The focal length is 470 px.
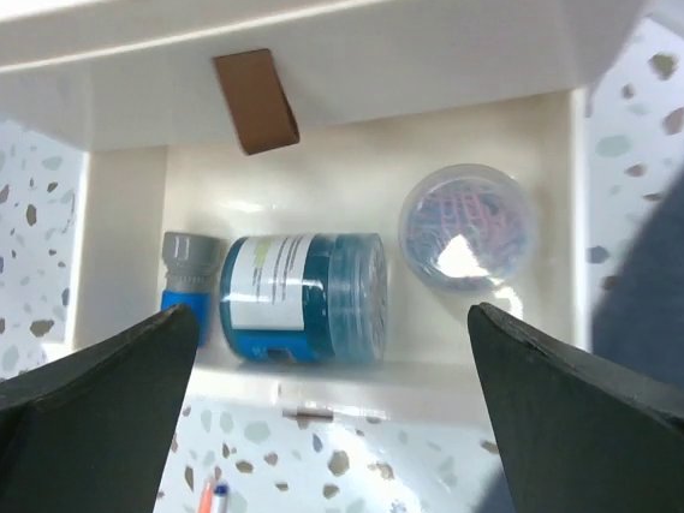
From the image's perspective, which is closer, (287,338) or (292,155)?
(287,338)

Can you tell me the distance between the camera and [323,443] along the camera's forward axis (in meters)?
0.344

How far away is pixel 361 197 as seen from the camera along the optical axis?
27.4cm

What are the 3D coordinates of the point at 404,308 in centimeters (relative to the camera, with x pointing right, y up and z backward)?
(3.4, -2.8, -26.1)

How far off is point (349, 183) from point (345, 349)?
105mm

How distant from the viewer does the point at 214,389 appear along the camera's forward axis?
215 mm

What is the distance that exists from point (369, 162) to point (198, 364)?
144 millimetres

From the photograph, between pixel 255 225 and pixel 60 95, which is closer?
pixel 60 95

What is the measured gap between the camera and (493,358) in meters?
0.128

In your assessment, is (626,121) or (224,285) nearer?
(224,285)

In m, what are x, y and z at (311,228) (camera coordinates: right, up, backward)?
(-0.018, 0.016, -0.279)

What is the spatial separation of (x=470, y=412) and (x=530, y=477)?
0.086 meters

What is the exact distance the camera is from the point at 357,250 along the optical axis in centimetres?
21.7

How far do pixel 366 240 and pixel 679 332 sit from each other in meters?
0.217

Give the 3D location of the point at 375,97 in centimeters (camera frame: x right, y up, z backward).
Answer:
(1.3, 6.1, -18.1)

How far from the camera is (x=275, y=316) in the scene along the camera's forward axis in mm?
211

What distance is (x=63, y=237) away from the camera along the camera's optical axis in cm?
42.5

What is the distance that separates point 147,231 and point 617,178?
31.1 cm

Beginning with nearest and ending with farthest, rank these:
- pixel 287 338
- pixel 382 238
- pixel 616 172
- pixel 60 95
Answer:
pixel 60 95, pixel 287 338, pixel 382 238, pixel 616 172

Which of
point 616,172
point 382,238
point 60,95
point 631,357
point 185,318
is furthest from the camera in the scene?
point 616,172

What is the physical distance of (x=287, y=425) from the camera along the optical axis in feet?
1.156

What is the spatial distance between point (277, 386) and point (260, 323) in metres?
0.029

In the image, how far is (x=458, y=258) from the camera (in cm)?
21.0
